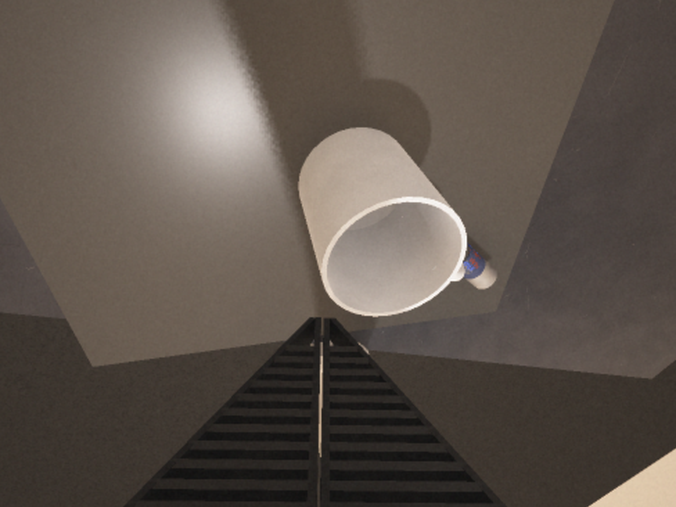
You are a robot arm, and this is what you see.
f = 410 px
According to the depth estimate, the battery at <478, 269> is 37.9 cm from the camera.
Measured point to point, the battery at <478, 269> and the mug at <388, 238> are 10.6 cm apart.
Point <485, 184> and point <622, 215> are 17.0 cm apart.
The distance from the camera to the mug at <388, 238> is 32.8 cm.
